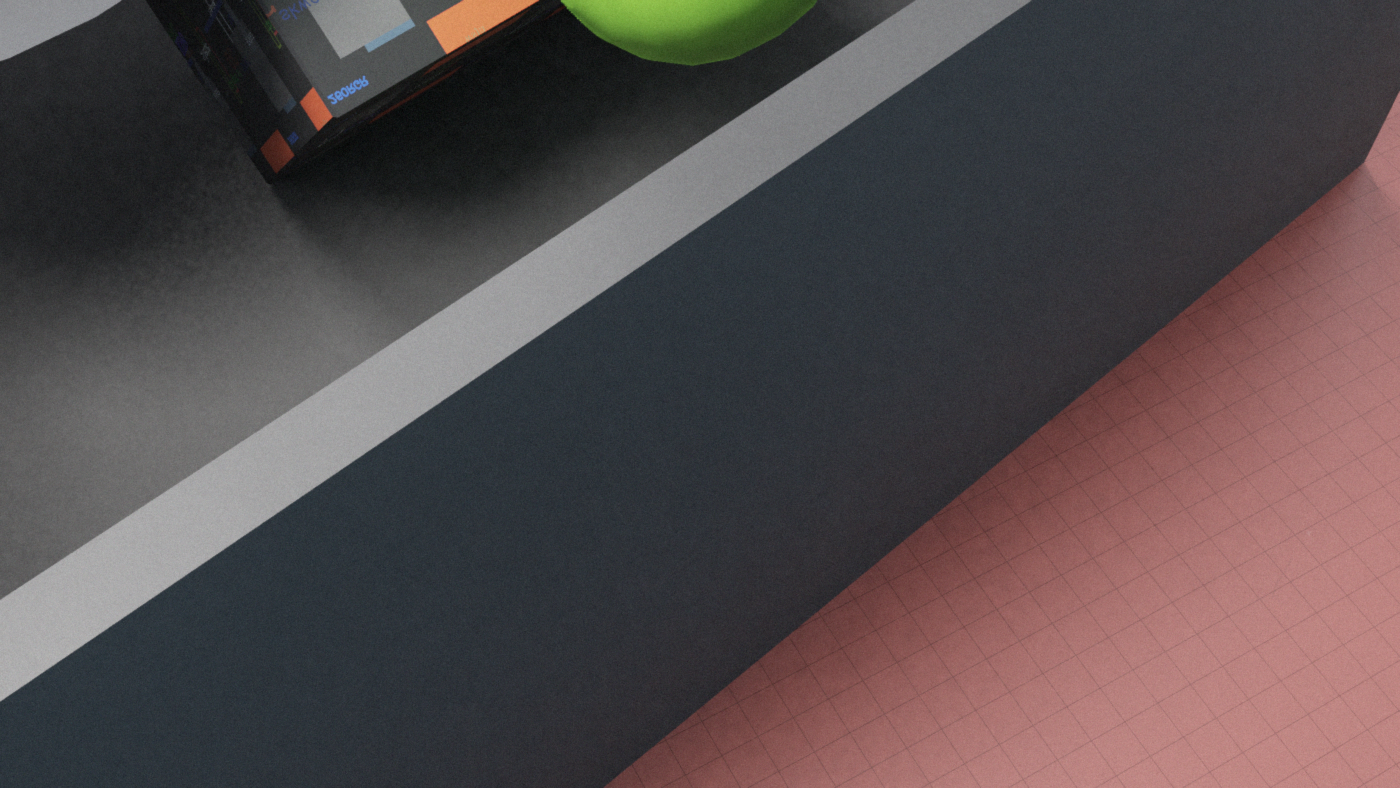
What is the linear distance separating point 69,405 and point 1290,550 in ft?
1.009

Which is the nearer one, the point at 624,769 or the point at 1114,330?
the point at 624,769

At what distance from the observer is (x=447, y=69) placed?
42.6 centimetres

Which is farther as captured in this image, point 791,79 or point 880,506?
point 791,79

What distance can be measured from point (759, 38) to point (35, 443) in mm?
209

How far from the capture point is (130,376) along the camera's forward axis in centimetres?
41.3

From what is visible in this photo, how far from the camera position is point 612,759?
345 millimetres

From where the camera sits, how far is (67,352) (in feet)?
1.369

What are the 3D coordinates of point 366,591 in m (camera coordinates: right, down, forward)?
(-0.047, 0.028, 0.226)

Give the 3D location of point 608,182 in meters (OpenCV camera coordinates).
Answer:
(-0.026, -0.060, 0.447)

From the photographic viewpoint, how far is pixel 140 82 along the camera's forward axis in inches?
18.55

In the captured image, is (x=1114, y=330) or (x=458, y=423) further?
(x=1114, y=330)

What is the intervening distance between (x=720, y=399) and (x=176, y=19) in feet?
0.768

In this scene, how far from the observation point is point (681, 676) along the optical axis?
34.1 cm

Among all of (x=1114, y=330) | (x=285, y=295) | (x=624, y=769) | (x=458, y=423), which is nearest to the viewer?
(x=458, y=423)

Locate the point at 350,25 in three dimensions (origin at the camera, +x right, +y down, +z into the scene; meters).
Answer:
(-0.079, -0.084, 0.361)

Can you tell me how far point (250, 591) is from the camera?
205mm

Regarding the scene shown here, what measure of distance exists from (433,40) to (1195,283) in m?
0.204

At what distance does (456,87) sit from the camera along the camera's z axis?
468mm

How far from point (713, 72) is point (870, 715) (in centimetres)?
20.3

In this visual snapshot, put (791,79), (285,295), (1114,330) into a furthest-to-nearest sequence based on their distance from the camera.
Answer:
(791,79), (285,295), (1114,330)

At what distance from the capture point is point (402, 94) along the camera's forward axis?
1.360 ft

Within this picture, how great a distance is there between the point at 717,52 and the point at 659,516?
0.393 feet
